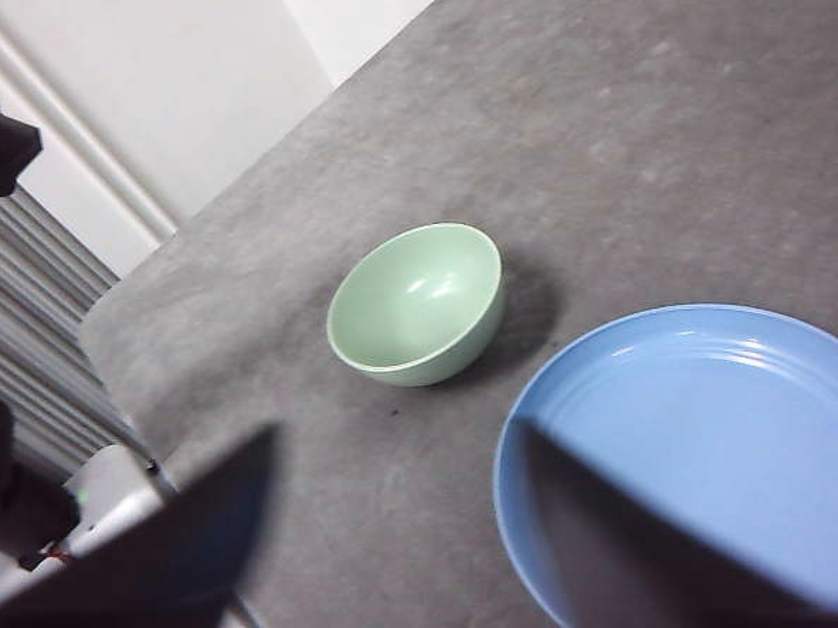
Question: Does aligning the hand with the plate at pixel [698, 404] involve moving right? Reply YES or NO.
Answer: YES

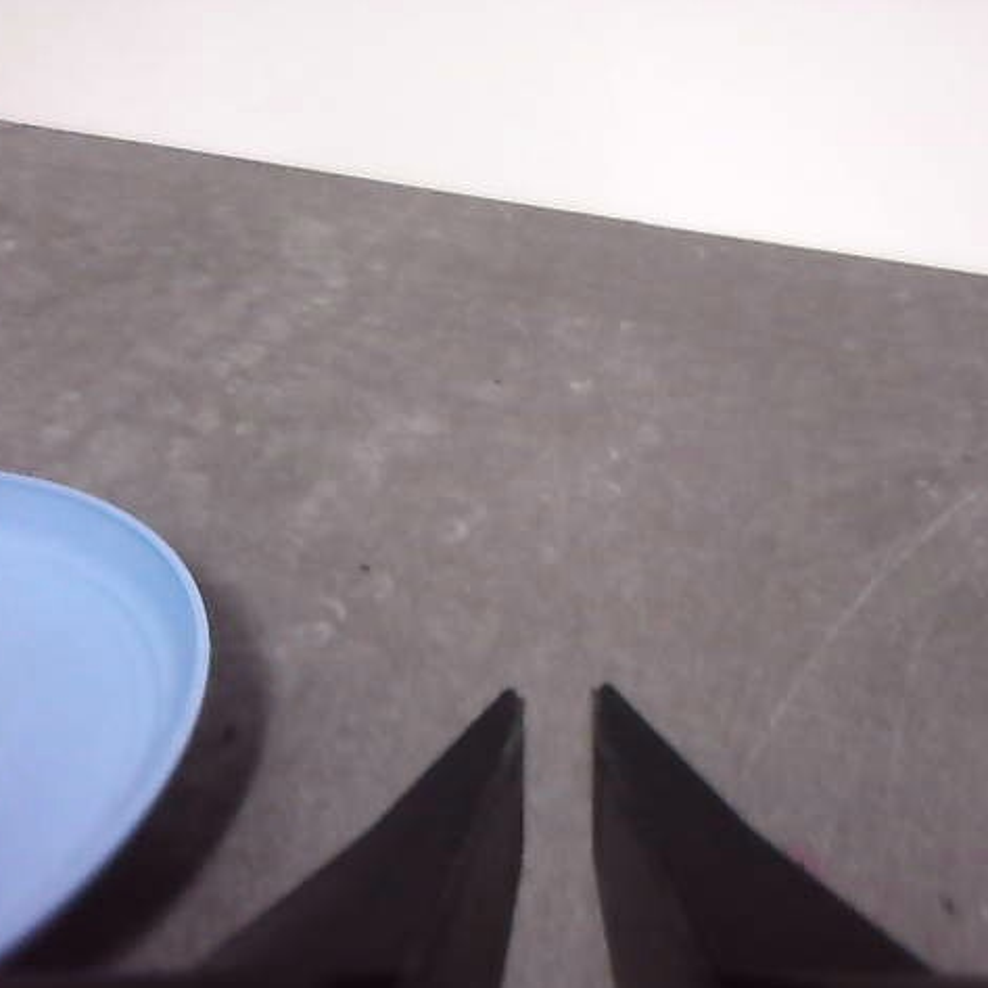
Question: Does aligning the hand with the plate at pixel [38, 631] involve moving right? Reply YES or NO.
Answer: NO

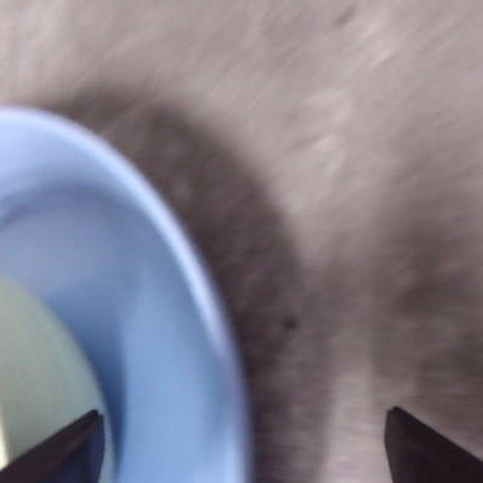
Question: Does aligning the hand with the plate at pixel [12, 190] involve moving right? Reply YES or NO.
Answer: NO

